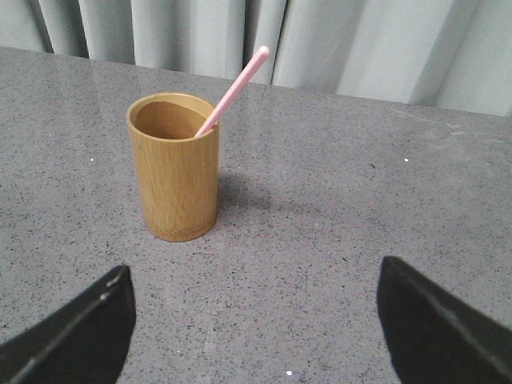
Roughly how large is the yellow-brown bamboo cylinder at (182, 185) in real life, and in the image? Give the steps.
Physical size: about 14.6 cm
Edge pixels: (167, 94), (192, 238)
Apparent size = sqrt((192 - 167)^2 + (238 - 94)^2) = 146 px
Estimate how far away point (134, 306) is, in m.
0.110
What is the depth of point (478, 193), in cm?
51.1
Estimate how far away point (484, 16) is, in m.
0.602
